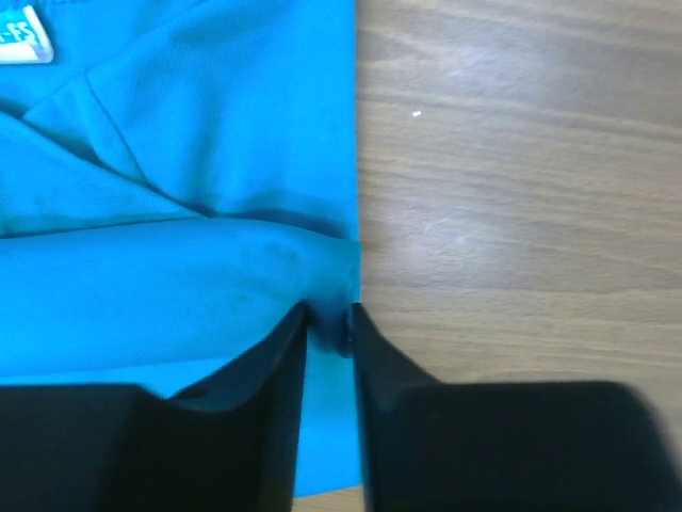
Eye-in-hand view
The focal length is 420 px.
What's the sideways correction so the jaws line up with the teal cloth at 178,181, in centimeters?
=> About 5.3 centimeters to the left.
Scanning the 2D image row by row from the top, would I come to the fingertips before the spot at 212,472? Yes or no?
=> Yes.
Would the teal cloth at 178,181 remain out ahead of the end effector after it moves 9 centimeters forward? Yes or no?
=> No.
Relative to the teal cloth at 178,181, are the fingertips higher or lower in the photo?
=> The fingertips are lower in the photo.
